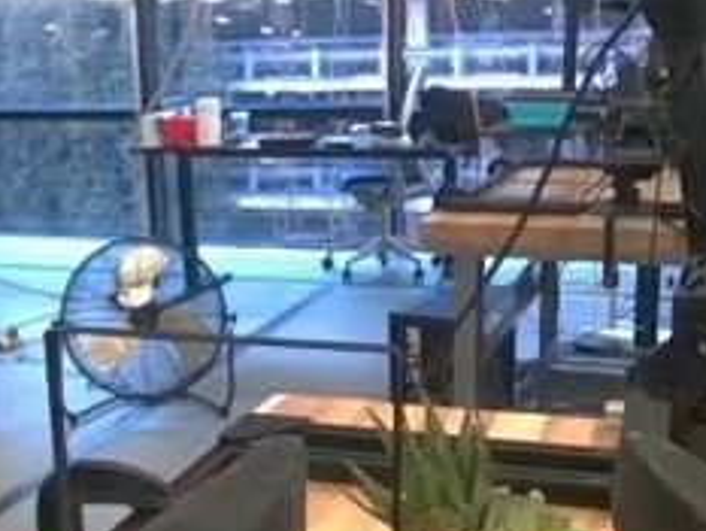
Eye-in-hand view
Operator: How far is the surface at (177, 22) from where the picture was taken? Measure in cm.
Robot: 484.9 cm
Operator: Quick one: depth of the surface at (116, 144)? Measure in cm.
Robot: 500.3 cm
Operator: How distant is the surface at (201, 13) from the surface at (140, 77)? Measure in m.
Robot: 0.439 m
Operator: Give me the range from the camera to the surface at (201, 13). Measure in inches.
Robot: 189.0 in
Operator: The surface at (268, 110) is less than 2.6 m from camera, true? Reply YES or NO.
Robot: NO
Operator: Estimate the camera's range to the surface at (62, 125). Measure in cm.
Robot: 509.3 cm
